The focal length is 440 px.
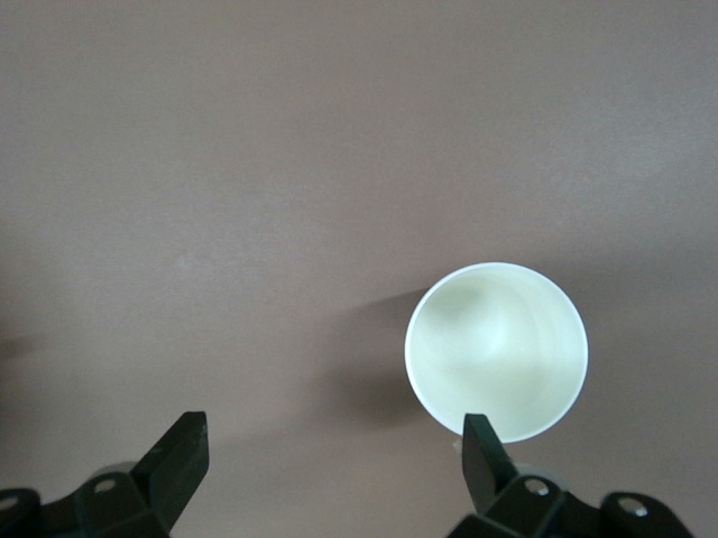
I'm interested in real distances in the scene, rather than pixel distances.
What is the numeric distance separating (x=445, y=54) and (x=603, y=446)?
10.23 inches

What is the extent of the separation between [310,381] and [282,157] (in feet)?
0.461

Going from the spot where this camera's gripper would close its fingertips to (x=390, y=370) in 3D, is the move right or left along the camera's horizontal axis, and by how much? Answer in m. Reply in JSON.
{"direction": "right", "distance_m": 0.028}

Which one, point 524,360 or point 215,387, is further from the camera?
point 215,387

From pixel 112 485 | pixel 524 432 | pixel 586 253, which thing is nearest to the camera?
pixel 112 485

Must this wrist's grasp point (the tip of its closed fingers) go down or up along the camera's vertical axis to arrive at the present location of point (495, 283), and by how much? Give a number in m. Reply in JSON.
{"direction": "up", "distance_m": 0.057}

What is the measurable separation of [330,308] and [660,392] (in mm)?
208

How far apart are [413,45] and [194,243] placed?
0.184m

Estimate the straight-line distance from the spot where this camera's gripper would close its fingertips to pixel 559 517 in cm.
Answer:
8.8

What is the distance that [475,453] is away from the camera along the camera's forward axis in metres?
0.133

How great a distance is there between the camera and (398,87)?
0.877 feet

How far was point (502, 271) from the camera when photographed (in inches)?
7.72

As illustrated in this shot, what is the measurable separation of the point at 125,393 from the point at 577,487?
0.288 m

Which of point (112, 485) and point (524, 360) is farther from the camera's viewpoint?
point (524, 360)

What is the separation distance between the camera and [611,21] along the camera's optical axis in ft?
0.862

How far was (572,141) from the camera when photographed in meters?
0.264

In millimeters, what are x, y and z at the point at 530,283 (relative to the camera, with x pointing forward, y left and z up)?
(197, -76, -4)

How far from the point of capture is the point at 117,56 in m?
0.273

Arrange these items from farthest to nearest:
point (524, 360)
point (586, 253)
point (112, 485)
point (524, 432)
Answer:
point (586, 253)
point (524, 360)
point (524, 432)
point (112, 485)

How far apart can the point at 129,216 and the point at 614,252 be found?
0.302 m

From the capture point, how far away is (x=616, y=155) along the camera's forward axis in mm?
263

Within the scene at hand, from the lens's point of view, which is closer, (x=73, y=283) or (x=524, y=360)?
(x=524, y=360)

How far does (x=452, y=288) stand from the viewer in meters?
0.260

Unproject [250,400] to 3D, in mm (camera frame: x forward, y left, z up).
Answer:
(271, 70, -79)

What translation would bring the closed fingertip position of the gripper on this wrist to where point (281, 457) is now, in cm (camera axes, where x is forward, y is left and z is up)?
(10.7, 4.1, -5.3)

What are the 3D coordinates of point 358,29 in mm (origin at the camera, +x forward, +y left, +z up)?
(268, 3, 152)

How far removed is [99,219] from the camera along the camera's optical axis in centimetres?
27.4
